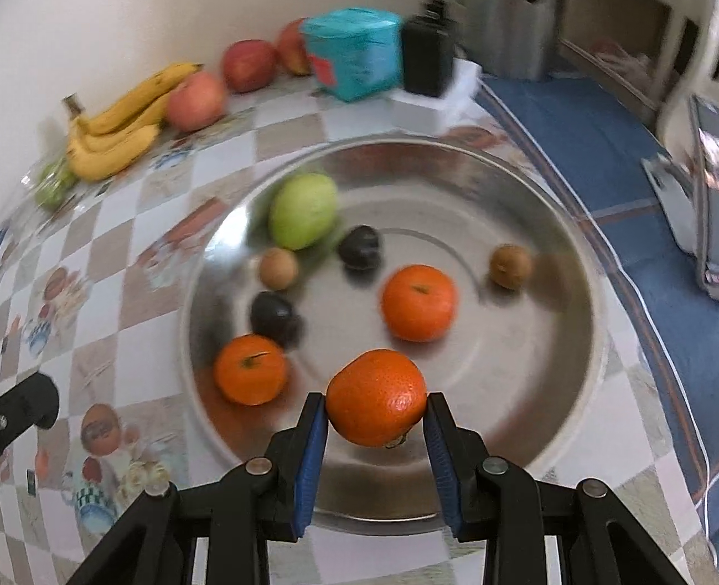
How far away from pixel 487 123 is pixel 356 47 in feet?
0.450

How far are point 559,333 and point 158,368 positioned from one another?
0.248 m

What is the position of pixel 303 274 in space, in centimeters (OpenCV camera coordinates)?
(-3.5, -1.1, 21.2)

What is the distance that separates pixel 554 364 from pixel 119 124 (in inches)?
20.94

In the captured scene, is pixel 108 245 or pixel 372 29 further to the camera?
pixel 108 245

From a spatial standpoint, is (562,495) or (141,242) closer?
(562,495)

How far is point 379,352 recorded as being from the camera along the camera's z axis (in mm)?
116

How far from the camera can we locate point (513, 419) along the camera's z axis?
0.488 ft

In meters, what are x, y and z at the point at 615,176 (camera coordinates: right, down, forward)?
(0.220, -0.106, 0.222)

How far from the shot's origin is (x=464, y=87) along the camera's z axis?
260mm

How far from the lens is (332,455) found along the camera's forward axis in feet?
0.516

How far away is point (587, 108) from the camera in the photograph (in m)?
0.273

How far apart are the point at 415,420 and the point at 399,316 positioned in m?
0.063

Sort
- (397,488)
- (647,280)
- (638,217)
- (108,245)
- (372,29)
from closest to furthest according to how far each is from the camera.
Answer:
1. (397,488)
2. (647,280)
3. (638,217)
4. (372,29)
5. (108,245)

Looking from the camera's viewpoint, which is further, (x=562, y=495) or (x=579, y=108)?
(x=579, y=108)

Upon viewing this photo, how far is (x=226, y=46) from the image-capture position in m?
0.356

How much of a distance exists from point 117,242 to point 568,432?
1.213 feet

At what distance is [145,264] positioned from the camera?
0.795ft

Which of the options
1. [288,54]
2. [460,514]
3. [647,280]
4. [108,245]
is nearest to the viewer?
[460,514]

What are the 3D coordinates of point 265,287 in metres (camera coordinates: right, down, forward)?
(-0.058, -0.004, 0.203)

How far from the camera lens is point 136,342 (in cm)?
20.9

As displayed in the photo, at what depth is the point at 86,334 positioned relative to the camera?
0.222 meters

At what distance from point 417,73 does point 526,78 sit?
18.1cm
